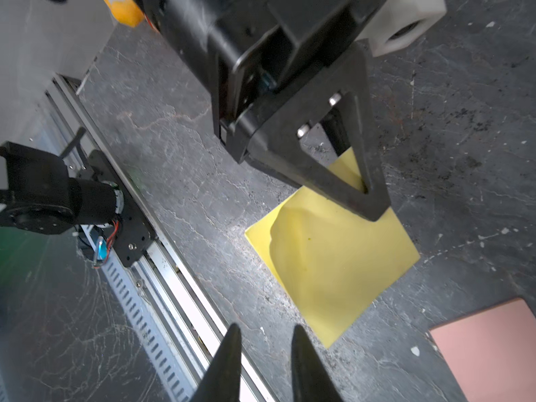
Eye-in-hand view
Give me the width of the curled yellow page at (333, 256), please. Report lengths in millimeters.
76
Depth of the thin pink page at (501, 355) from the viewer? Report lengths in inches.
7.8
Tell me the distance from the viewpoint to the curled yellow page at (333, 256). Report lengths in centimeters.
12.7
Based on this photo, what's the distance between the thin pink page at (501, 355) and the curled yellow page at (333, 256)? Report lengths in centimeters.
20.4
